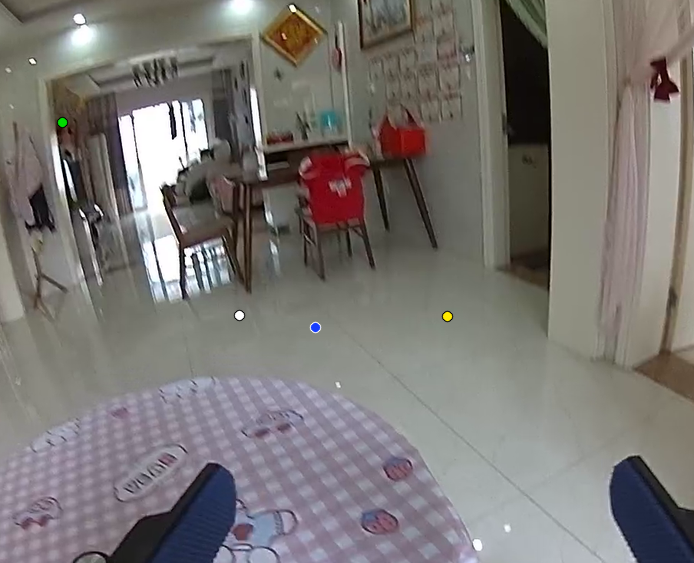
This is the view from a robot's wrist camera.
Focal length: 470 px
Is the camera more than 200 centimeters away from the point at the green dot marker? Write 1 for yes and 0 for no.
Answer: 1
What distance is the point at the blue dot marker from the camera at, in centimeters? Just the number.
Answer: 240
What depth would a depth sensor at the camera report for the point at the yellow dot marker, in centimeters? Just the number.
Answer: 233
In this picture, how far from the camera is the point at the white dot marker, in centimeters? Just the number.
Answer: 270
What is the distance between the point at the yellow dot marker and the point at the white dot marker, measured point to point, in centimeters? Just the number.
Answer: 119
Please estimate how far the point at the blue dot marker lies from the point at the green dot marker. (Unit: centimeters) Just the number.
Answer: 383
